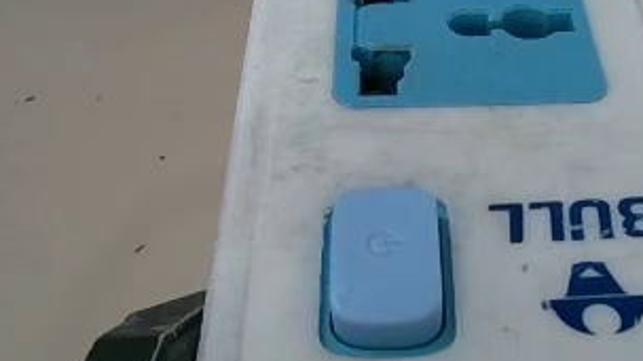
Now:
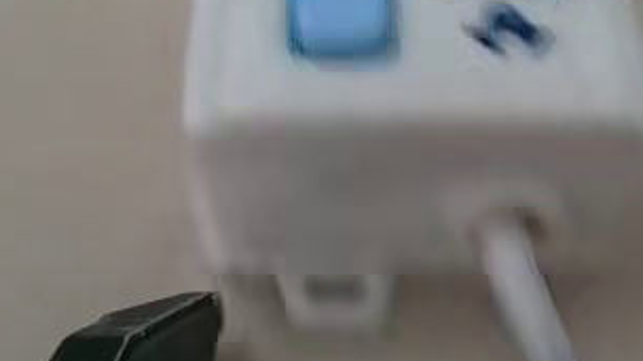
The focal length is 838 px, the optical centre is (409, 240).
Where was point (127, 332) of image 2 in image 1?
on the gripper
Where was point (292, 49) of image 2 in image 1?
moved
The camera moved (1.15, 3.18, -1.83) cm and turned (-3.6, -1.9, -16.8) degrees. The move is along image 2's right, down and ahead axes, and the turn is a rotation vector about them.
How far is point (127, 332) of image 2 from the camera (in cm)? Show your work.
Same point in image 1: it moves with the camera, so can't triangulate
Estimated depth ≈ 7.6 cm
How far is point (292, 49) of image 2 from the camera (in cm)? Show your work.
Same point in image 1: it moved, so can't triangulate
Estimated depth ≈ 9.8 cm
